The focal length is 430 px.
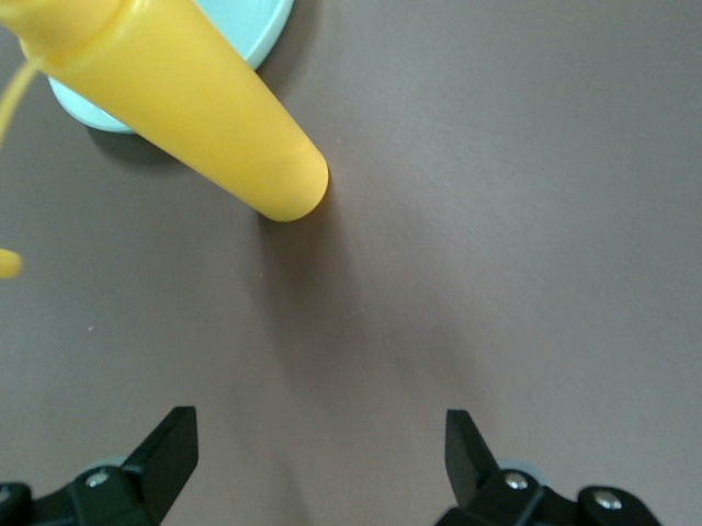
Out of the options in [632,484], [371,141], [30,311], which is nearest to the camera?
[632,484]

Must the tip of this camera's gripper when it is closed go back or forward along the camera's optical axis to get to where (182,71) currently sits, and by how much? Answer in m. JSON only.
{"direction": "back", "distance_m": 0.037}

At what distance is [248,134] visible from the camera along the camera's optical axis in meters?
0.16

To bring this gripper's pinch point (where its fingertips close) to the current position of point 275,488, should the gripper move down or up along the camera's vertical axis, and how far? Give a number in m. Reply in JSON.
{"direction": "down", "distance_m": 0.049}

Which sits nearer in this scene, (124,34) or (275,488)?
(124,34)

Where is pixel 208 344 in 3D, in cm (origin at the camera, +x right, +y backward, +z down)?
(-8.0, -23.5, 4.4)

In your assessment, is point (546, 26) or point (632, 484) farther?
point (546, 26)

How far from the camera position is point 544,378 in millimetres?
180

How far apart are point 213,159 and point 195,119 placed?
0.071 ft

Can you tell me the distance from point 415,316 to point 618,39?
0.16 meters

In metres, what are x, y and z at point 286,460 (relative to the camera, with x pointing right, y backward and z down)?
(-0.033, -0.207, 0.096)

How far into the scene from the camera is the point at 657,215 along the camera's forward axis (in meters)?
0.18

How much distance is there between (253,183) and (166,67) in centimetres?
6.9

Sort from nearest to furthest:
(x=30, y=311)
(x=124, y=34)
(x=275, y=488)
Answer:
1. (x=124, y=34)
2. (x=275, y=488)
3. (x=30, y=311)

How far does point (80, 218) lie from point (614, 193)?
321 millimetres

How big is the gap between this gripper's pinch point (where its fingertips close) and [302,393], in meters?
0.05

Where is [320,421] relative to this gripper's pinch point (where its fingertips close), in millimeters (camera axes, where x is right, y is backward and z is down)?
(-5, -42, 16)

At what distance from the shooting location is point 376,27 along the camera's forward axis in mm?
246

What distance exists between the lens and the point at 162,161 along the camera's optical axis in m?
0.28

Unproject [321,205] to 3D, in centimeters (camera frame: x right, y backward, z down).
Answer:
(-1.7, -23.2, -3.2)

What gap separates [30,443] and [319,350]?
202 mm

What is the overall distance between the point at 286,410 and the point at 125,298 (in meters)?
0.13

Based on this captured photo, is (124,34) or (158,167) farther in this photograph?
(158,167)

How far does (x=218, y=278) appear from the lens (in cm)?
24.3

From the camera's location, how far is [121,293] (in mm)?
264

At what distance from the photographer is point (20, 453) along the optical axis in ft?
0.86

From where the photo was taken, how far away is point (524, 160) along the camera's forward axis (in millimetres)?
203
